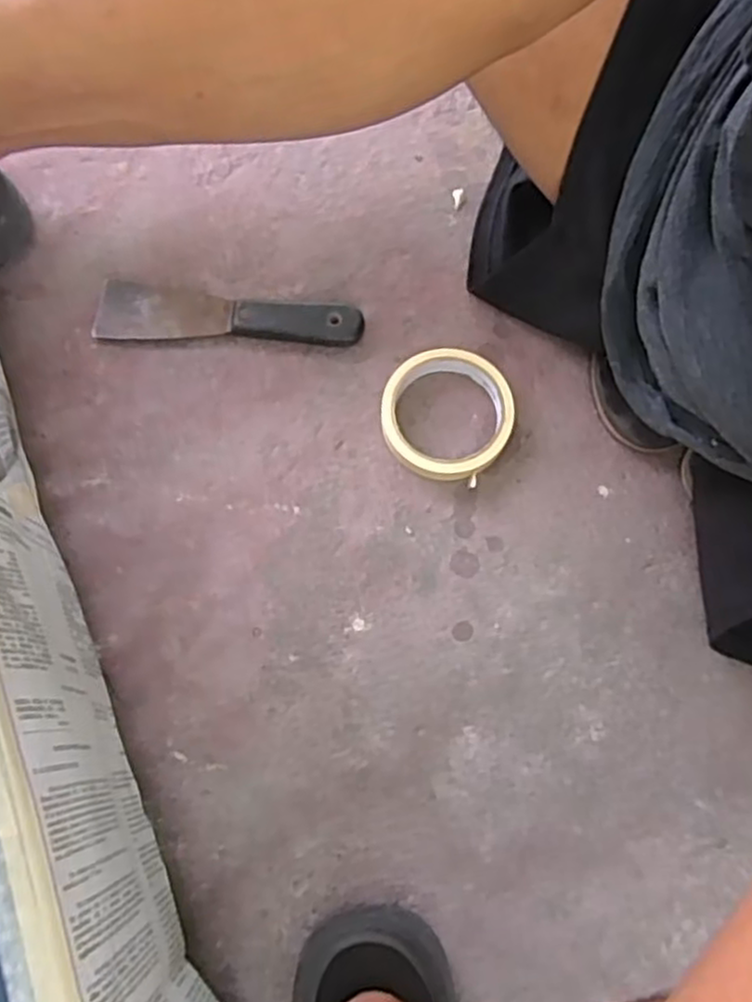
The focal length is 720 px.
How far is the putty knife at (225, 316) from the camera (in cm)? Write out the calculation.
Edge pixels: (95, 313), (364, 318)
Real span across the view ≈ 20.1 cm
Apparent span = sqrt((364 - 95)^2 + (318 - 313)^2) = 269 px
Distance from the camera = focal length * real span / apparent span = 720 * 20.1 / 269 = 53.8 cm
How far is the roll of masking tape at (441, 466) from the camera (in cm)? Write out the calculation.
Edge pixels: (447, 347), (447, 482)
Real span across the view ≈ 9.6 cm
Apparent span = 482 - 347 = 135 px
Distance from the camera = focal length * real span / apparent span = 720 * 9.6 / 135 = 51.2 cm
